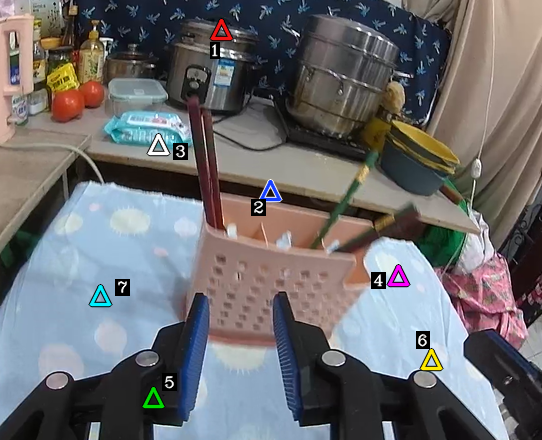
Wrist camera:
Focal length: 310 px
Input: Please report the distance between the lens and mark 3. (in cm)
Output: Roughly 57.5 cm.
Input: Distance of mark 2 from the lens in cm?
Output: Roughly 62.4 cm.
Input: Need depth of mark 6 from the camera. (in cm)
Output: Roughly 36.8 cm.
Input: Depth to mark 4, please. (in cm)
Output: Roughly 51.2 cm.
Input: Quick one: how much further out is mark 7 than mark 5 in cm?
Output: Roughly 23.0 cm.
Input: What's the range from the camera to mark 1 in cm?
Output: Roughly 67.4 cm.
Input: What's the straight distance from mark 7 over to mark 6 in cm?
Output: Roughly 44.8 cm.
